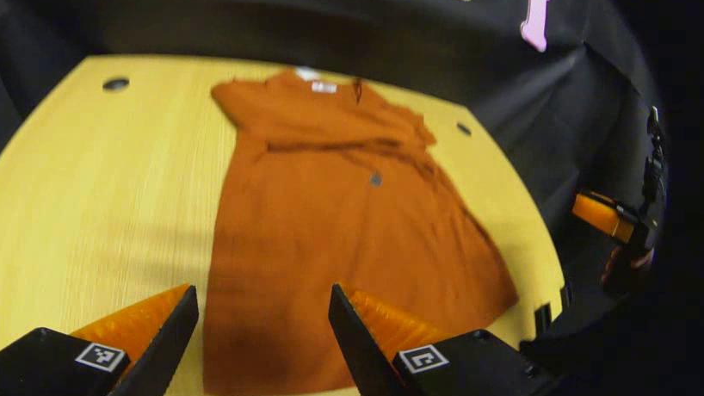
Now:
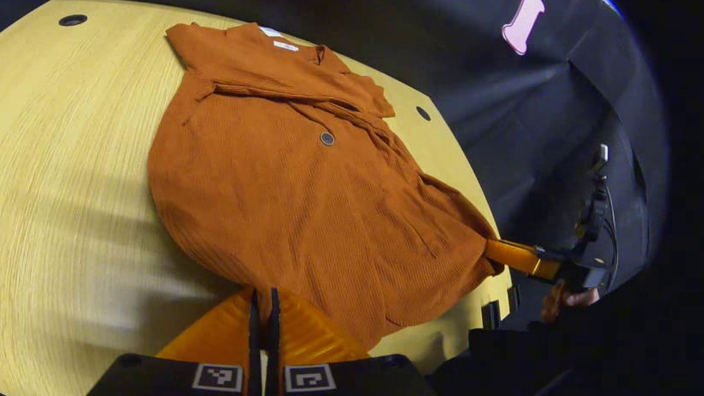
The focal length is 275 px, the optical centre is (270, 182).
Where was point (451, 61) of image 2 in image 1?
[480, 71]
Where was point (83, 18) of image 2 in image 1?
[126, 81]
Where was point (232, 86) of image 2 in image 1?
[283, 142]
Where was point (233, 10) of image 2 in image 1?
[267, 55]
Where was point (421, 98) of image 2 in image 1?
[460, 113]
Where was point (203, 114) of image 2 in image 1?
[261, 172]
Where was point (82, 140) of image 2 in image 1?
[159, 211]
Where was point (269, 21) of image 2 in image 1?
[303, 60]
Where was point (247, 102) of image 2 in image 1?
[299, 155]
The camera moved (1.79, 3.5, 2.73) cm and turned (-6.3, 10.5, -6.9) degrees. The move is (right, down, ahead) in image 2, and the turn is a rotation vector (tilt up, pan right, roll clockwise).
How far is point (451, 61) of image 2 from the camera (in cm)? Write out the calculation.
Match in image 1: (480, 71)
Lens distortion: too large to triangulate
Depth by eye ≈ 59.1 cm
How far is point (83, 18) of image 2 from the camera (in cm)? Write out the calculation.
Match in image 1: (126, 81)
Lens distortion: too large to triangulate
Depth by eye ≈ 32.8 cm
